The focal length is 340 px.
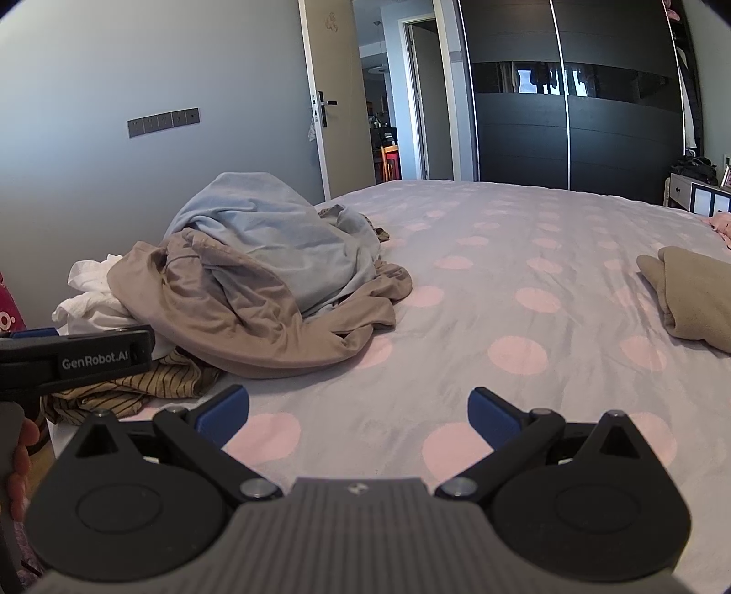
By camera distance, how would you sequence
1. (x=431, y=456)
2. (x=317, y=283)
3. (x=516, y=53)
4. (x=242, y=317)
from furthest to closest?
(x=516, y=53), (x=317, y=283), (x=242, y=317), (x=431, y=456)

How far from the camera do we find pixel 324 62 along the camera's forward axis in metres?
1.923

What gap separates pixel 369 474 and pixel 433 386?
0.121 metres

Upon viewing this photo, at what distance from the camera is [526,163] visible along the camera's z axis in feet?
6.833

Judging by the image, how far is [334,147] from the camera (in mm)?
2211

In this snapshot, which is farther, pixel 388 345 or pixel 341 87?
pixel 341 87

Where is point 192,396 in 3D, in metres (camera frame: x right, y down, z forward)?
(-0.202, 0.107, 0.358)

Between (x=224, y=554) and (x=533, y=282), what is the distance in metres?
0.568

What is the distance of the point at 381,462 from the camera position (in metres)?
0.259

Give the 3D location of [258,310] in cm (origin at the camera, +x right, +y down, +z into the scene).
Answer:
(-12.7, 0.5, 40.3)

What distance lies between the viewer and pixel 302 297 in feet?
1.466

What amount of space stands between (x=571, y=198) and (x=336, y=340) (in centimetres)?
118.0

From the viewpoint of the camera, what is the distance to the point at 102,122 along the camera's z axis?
3.646 feet

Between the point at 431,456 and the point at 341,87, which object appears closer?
the point at 431,456

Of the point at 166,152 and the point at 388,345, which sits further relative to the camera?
the point at 166,152

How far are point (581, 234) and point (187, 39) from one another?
2097 mm

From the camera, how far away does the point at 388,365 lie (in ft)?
1.213

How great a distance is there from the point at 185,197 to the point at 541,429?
76.09 inches

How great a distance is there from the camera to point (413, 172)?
3.734m

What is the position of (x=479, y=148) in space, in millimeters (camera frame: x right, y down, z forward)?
(870, -1176, 2246)

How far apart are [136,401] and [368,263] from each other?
1.327 ft

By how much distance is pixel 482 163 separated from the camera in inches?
89.94

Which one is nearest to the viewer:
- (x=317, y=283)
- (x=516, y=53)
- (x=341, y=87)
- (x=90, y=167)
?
(x=317, y=283)
